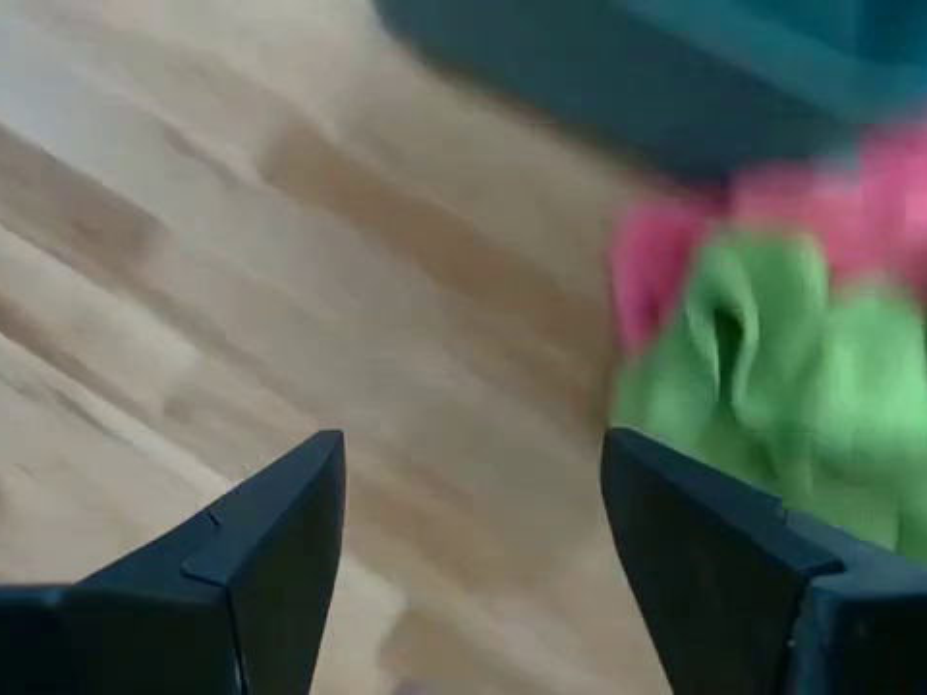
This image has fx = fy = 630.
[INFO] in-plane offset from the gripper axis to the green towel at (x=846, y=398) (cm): right by 14.7 and down by 4.3
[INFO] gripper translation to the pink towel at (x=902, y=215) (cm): right by 18.5, up by 1.8 and forward by 16.2
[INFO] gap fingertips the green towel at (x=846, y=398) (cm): 19.1
